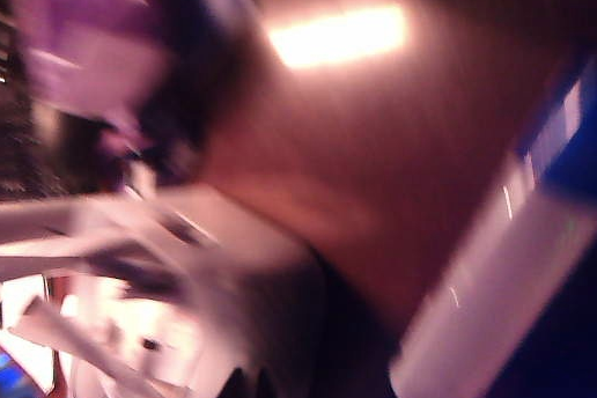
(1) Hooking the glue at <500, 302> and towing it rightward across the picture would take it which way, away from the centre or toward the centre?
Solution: away from the centre
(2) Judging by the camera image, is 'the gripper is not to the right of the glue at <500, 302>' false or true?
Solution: true
